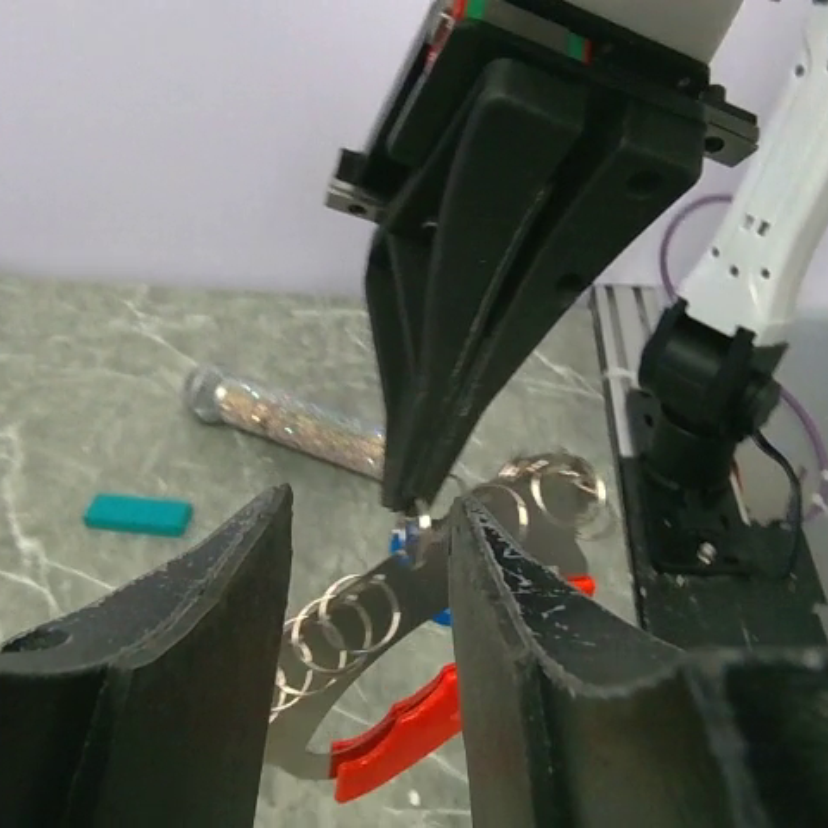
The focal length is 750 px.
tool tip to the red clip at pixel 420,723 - 13.9 cm
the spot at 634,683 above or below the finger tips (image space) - below
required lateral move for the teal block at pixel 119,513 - left
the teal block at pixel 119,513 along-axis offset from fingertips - 20.9 cm
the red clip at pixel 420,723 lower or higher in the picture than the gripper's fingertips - lower
